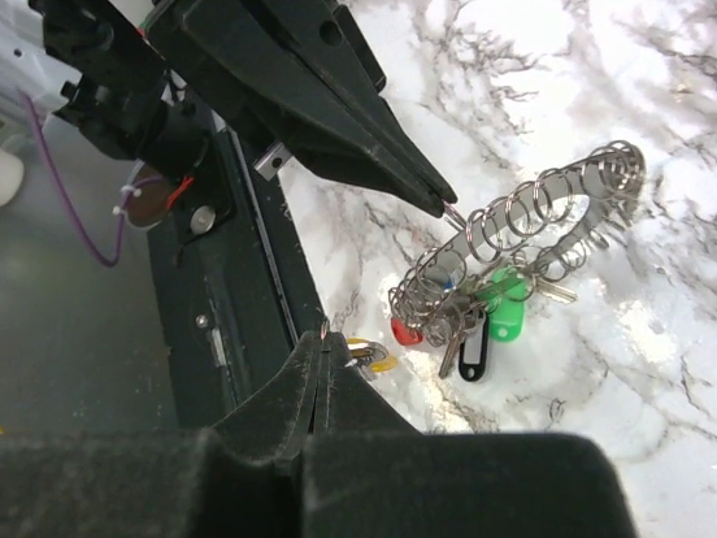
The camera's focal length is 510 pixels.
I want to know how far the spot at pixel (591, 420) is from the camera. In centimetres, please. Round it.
29 centimetres from the camera.
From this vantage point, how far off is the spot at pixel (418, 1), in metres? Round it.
It's roughly 0.46 metres from the lens.
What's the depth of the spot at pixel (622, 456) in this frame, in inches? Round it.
Approximately 11 inches.
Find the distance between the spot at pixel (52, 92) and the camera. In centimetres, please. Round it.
The depth is 39 centimetres.
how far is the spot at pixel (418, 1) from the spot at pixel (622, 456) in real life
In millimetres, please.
Around 396 millimetres, point to point.
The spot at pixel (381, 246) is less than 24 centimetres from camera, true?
no
